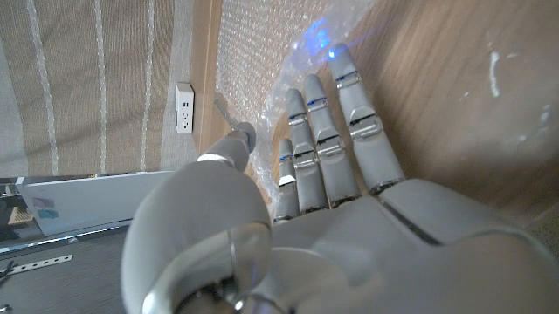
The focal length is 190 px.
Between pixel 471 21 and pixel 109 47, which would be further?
pixel 109 47

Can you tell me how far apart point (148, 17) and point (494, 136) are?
708mm

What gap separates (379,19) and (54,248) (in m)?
2.031

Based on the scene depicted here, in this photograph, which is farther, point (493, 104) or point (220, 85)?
point (220, 85)

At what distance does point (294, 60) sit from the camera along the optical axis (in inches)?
8.54

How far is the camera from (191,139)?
772 millimetres

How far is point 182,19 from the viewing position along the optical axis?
56.1cm

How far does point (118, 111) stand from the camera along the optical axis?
60.1 cm

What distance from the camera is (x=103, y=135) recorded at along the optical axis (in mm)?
614

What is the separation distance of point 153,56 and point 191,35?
127 mm

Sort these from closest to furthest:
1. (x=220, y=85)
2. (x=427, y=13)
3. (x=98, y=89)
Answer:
(x=427, y=13)
(x=220, y=85)
(x=98, y=89)

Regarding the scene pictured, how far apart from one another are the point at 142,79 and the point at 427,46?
0.702 m

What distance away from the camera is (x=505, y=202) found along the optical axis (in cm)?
10.3

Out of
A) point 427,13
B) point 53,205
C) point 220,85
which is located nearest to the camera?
point 427,13

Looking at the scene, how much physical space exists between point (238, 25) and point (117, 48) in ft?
1.401

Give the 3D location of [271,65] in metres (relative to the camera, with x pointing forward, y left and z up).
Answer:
(0.254, 0.005, 0.116)

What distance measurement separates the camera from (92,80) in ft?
1.742

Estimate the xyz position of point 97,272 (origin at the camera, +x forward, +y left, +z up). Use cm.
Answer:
(128.2, 117.4, -67.0)

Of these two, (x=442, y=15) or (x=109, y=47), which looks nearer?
(x=442, y=15)

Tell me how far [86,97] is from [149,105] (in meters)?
0.151

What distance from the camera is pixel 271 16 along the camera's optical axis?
24.6cm

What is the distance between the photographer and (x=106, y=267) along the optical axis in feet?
4.320

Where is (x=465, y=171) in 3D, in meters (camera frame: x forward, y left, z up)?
(0.114, -0.112, -0.005)
